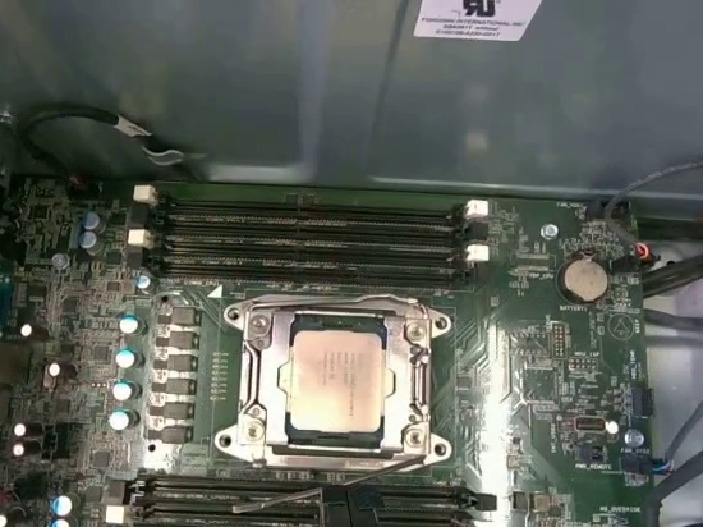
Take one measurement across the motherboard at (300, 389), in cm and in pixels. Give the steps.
Actual span ~ 29.0 cm
Opposite edges: (10, 395), (645, 384)
Apparent span = sqrt((645 - 10)**2 + (395 - 384)**2) = 635 px
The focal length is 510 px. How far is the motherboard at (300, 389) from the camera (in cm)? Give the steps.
Distance from the camera = focal length * actual span / apparent span = 510 * 29.0 / 635 = 23.3 cm
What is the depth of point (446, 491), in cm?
22.0
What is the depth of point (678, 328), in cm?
25.3
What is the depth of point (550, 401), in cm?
23.1
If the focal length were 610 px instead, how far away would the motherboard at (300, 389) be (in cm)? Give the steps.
Distance from the camera = focal length * actual span / apparent span = 610 * 29.0 / 635 = 27.9 cm
